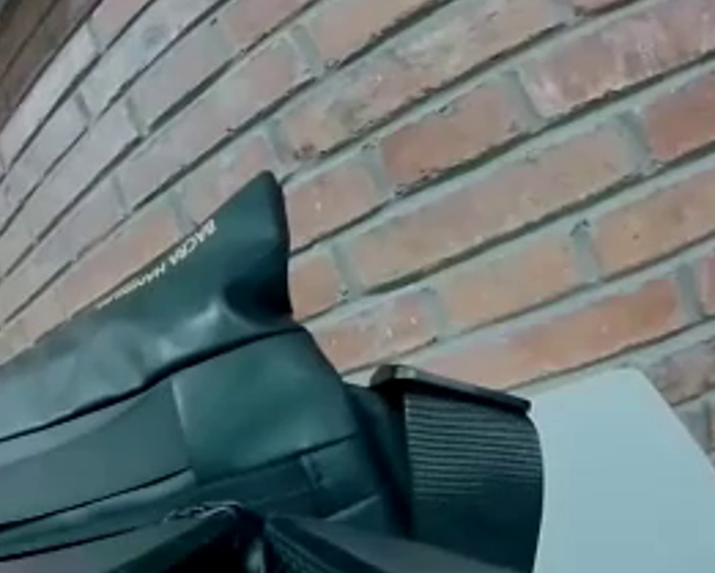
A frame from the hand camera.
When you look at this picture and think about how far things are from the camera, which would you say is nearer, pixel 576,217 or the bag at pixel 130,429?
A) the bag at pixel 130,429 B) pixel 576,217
A
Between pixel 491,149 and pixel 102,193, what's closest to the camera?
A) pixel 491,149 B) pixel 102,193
A
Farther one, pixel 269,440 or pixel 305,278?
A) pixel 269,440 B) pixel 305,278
B
